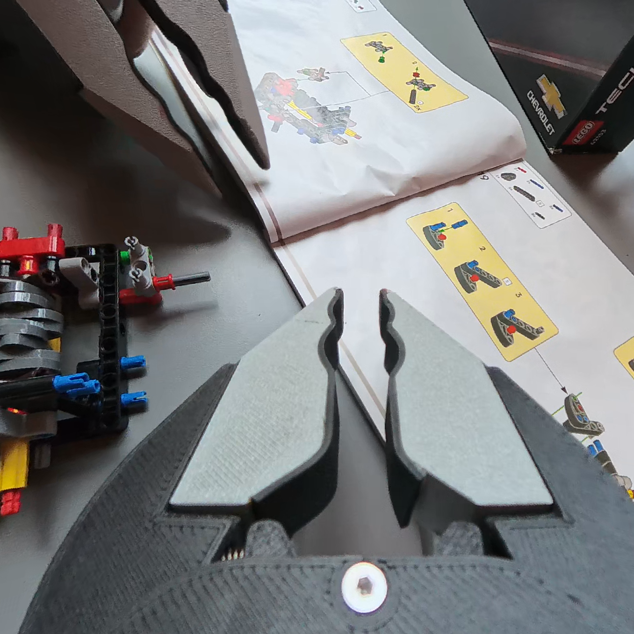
1. Where along the depth axis is point (258, 2), counting from the camera?
Around 12.3 inches
2. Is point (24, 318) less than 3 inches from the camera? (yes/no)
No
3. the black lego box at (594, 25) or point (373, 44) nearer to camera
The black lego box at (594, 25)
